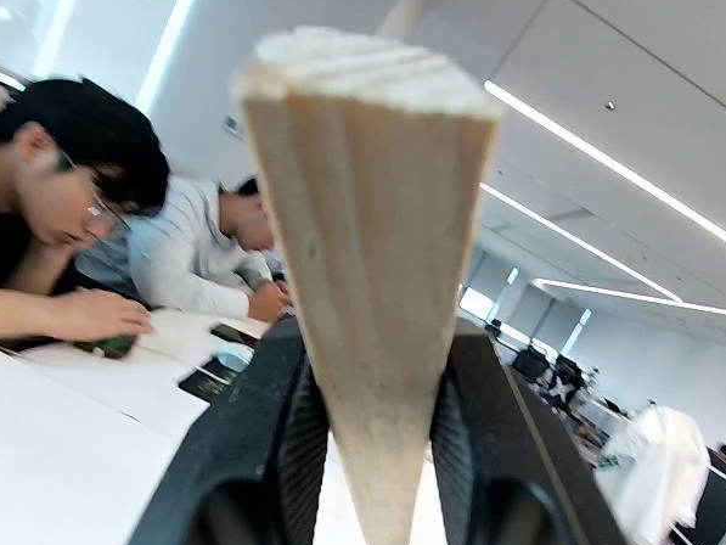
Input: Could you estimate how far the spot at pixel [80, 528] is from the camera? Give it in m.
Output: Looks like 0.309 metres.
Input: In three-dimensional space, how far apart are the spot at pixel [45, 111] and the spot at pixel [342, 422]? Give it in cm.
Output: About 74.1 centimetres, straight-line.
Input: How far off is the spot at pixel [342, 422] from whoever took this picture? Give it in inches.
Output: Its depth is about 2.9 inches.
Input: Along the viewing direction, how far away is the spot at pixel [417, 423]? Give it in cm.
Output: It's roughly 7.2 centimetres from the lens.
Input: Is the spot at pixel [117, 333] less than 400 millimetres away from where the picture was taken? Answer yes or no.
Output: no
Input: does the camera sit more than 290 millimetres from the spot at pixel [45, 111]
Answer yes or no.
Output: yes
